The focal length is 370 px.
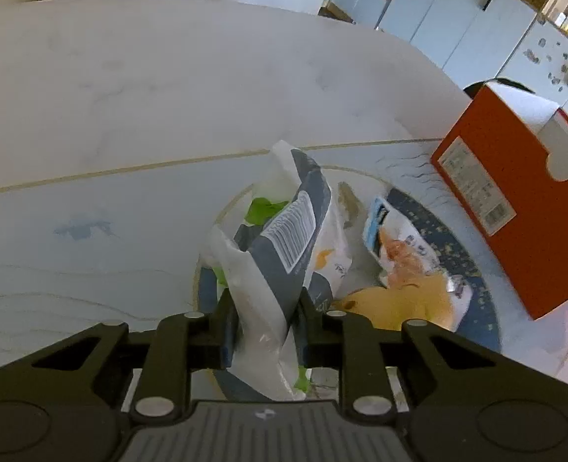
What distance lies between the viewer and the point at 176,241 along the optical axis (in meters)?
0.221

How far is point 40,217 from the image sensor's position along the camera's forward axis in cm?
19.3

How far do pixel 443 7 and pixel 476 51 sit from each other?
0.393 meters

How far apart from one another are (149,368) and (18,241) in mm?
168

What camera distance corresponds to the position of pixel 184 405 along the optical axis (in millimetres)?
62

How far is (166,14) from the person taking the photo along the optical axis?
379 millimetres

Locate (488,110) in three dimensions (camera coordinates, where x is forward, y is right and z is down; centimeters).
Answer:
(30.4, 19.8, -11.2)

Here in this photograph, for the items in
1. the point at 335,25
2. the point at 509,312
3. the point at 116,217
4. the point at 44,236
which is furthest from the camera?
the point at 335,25

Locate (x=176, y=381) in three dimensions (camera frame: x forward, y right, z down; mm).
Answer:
(69, -22, 31)

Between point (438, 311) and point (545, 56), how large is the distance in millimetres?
2105

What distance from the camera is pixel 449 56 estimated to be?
2030 mm

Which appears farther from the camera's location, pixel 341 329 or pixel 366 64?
pixel 366 64

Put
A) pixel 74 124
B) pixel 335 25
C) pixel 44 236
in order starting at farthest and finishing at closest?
pixel 335 25, pixel 74 124, pixel 44 236

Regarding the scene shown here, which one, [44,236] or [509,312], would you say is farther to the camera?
[509,312]

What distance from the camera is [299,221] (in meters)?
0.137

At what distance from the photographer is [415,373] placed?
8.2 centimetres

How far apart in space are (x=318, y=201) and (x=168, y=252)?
10.6 cm

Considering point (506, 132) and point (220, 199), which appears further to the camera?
point (506, 132)

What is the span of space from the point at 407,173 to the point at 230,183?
0.606ft

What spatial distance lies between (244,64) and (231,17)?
0.406 ft

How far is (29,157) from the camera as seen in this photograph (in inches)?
8.33

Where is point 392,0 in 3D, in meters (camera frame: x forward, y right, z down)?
(2.244, 0.818, -1.659)

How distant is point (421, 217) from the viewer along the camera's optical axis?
1.051 feet
